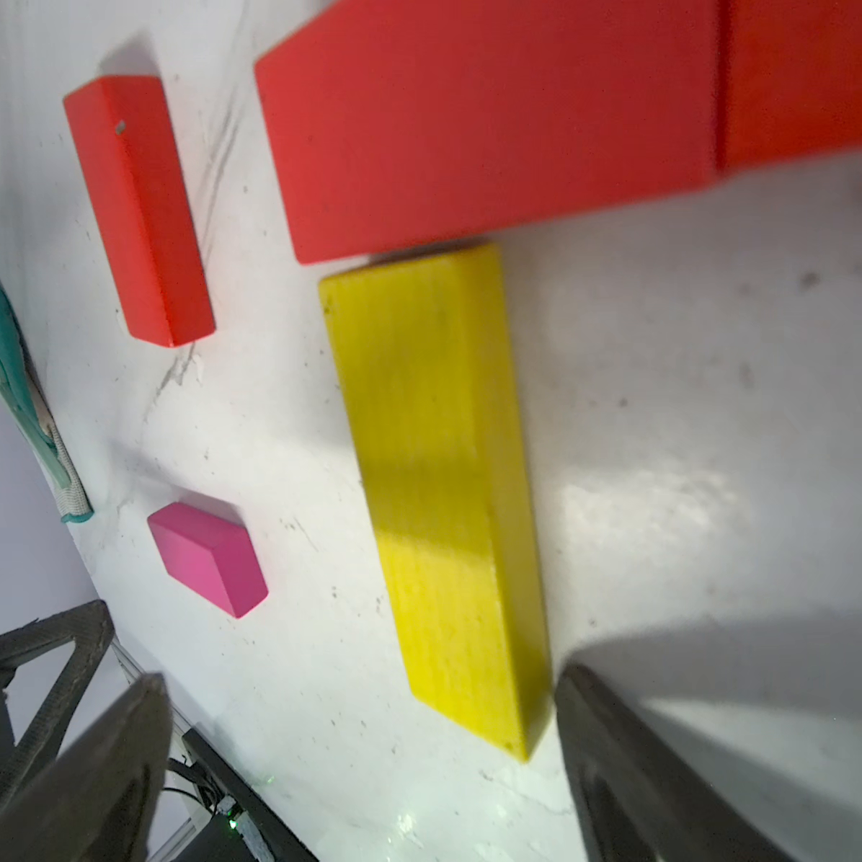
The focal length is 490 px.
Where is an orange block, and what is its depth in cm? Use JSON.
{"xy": [842, 70], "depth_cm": 3.7}
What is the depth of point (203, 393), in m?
0.163
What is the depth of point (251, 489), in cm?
16.4
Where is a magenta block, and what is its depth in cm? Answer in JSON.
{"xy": [203, 545], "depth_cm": 17.4}
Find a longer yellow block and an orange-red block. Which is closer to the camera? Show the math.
Longer yellow block: pixel (414, 316), depth ≈ 7.2 cm
Orange-red block: pixel (117, 109), depth ≈ 11.3 cm
Comparison: 7.2 < 11.3
Closer: longer yellow block
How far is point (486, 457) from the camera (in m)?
0.074
